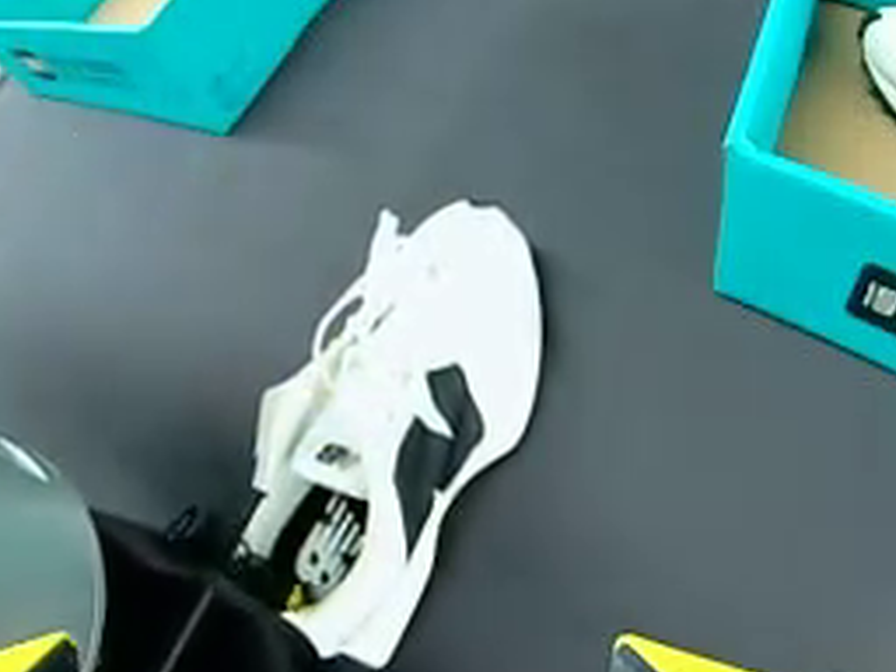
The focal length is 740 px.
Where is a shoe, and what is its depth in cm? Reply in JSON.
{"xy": [414, 393], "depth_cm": 38.6}
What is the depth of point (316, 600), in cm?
40.3
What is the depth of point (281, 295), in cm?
53.3
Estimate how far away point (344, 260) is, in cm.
52.2
